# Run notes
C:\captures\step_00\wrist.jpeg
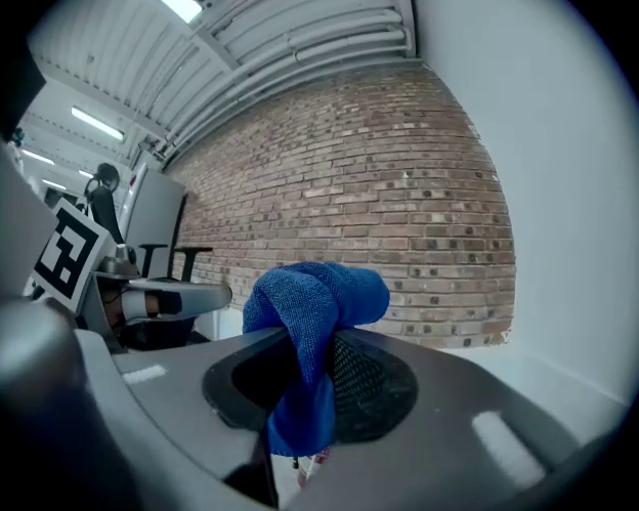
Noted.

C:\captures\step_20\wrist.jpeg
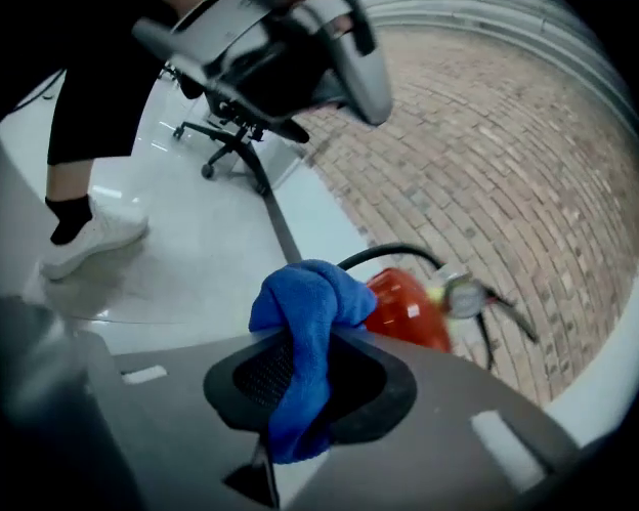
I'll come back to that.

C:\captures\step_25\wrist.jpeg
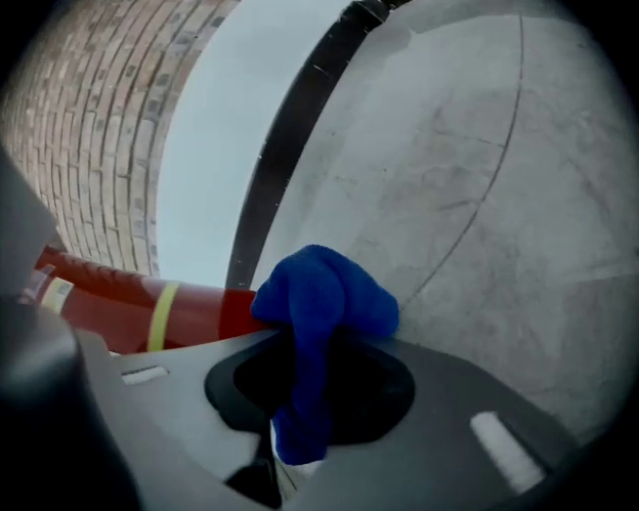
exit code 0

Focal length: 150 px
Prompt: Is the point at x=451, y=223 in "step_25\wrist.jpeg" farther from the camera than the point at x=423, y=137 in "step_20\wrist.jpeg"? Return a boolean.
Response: false

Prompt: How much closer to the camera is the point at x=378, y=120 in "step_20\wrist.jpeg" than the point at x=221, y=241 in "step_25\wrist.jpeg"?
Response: 30.4 centimeters

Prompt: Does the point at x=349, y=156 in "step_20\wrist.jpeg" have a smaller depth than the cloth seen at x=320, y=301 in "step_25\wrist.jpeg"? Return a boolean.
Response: false

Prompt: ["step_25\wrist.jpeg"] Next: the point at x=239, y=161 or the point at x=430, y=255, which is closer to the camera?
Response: the point at x=430, y=255

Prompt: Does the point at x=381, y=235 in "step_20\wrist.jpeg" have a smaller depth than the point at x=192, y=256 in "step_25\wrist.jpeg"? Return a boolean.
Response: false

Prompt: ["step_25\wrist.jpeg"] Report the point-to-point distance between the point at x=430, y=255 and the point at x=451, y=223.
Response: 2.5 centimeters

